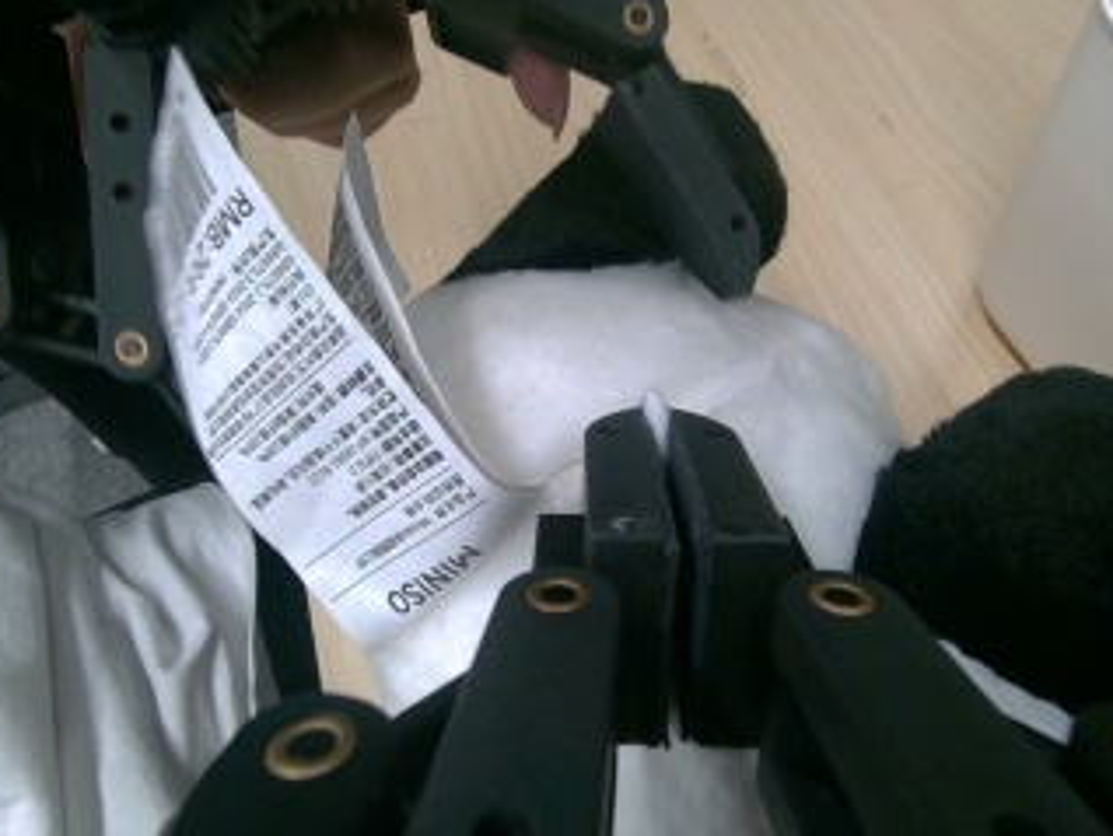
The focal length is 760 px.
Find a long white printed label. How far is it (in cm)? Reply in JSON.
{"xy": [309, 397], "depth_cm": 11.9}
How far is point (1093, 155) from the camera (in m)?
0.235
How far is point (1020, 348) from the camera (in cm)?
31.5
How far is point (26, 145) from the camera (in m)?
0.122
